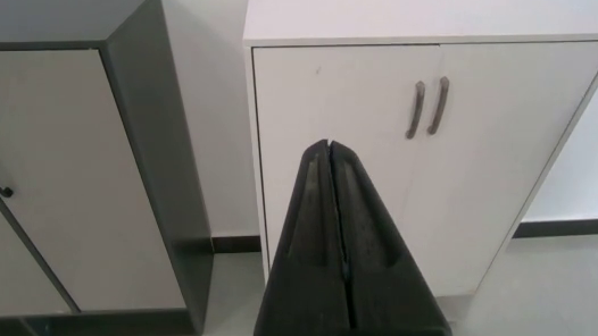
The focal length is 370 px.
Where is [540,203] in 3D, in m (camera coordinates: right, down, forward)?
(0.704, 0.105, 1.101)

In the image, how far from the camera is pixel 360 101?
50.9cm

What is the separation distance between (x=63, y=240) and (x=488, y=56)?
732 mm

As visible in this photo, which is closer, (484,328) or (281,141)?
(281,141)

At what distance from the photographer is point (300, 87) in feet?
1.606

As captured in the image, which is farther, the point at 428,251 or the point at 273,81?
the point at 428,251

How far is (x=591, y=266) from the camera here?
107.9cm

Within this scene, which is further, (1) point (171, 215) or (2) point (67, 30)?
(1) point (171, 215)

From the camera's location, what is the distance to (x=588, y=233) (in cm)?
115.5

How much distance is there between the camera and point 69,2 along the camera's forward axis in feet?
1.878

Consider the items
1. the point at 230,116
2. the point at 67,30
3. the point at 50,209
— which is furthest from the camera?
the point at 230,116

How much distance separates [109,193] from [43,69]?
8.18 inches

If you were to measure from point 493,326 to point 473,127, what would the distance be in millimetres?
662

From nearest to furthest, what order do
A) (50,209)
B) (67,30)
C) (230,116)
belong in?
(67,30) < (50,209) < (230,116)

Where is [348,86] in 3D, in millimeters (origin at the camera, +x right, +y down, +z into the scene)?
(63, -106, 493)

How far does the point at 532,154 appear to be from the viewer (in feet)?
1.954

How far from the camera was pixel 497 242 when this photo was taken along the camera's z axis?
73.7 cm

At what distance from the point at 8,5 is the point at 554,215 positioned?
140.0 centimetres

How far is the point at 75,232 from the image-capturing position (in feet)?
2.121

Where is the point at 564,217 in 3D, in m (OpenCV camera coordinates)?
(0.812, 0.152, 1.154)

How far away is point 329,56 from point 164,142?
35.1 centimetres

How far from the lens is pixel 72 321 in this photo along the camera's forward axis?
902 mm

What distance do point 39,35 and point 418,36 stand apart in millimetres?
459
